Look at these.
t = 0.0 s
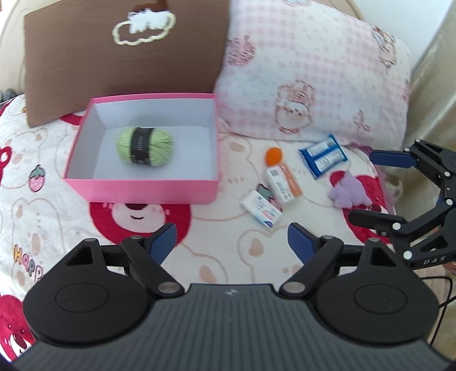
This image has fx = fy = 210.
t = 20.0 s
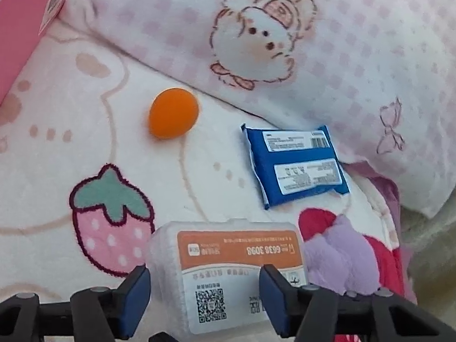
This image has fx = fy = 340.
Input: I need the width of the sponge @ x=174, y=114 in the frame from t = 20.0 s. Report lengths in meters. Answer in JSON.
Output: {"value_m": 0.043}
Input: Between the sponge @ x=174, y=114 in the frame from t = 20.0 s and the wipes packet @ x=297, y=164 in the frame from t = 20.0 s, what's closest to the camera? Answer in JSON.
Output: {"value": "sponge"}
